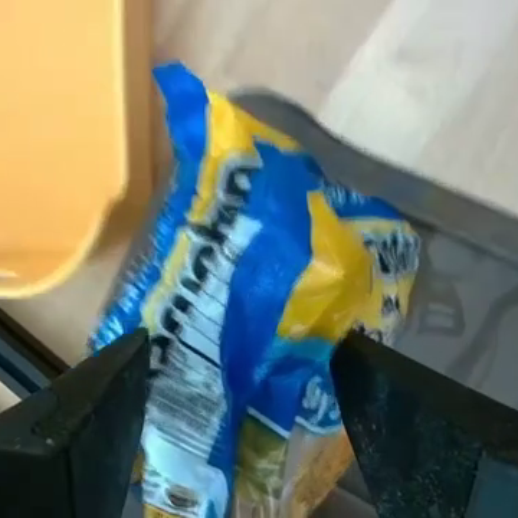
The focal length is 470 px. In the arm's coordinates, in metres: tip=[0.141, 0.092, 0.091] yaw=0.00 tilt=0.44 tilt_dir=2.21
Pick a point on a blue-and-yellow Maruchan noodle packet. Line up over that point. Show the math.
Blue-and-yellow Maruchan noodle packet: at (275, 265)
Going straight down, the gripper lands at: (238, 345)
Gap right in the image ≈ 0.010 m
Gap up in the image ≈ 0.019 m
Image right, in the arm's axes = (cos(yaw), sin(yaw)) = (cos(0.00), sin(0.00)) = (1.000, 0.000)
Image up, in the arm's axes = (-sin(yaw), cos(yaw)) = (0.000, 1.000)
Move = gap right × image right + gap up × image up = 0.010 × (1.000, 0.000) + 0.019 × (0.000, 1.000) = (0.010, 0.019) m
Goal = tip + move = (0.141, 0.092) + (0.010, 0.019) = (0.151, 0.111) m
Length of the move = √(0.010² + 0.019²) = 0.021 m
Already lined up (within 0.02 m)? 0.021 ≥ 0.02, so no
